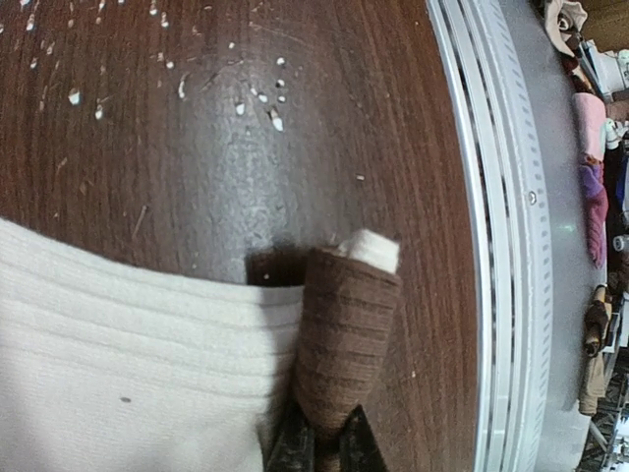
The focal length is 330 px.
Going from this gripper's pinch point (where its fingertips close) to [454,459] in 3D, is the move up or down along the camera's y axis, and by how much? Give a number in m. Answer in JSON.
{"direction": "down", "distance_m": 0.073}

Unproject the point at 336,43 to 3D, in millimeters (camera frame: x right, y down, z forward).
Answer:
(5, -79, 113)

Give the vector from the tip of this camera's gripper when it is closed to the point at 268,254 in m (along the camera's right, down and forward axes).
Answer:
(-0.017, -0.051, 0.002)

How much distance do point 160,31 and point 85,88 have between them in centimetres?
2.8

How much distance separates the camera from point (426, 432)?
138mm

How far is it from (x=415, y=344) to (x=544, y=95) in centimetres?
29.7

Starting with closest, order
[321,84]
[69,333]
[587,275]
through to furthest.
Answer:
1. [69,333]
2. [321,84]
3. [587,275]

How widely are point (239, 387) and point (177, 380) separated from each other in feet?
0.06

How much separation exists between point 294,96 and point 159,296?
7.4 cm

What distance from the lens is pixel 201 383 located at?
0.08 m

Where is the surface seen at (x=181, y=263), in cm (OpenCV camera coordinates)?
(-3.7, 0.4, 8.1)

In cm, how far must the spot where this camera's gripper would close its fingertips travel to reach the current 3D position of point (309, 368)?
2.5

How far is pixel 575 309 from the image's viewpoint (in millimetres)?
294

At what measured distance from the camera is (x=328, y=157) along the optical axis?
10.9cm

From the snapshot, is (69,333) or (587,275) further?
(587,275)

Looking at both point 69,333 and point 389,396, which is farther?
point 389,396

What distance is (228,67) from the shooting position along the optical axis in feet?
0.29

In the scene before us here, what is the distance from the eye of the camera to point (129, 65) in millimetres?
71

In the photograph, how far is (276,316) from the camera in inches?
3.70

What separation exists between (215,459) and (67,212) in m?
0.08

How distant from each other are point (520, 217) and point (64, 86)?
0.792 ft

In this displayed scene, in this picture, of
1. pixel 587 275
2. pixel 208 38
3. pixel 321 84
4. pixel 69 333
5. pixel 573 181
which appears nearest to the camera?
pixel 69 333

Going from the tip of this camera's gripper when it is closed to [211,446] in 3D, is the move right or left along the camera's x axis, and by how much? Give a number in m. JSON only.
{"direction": "left", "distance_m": 0.033}

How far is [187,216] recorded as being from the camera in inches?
3.22

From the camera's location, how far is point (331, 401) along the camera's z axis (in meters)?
0.08

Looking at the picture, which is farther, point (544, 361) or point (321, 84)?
point (544, 361)

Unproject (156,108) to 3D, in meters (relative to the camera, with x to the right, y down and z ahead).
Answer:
(-0.045, -0.037, 0.076)
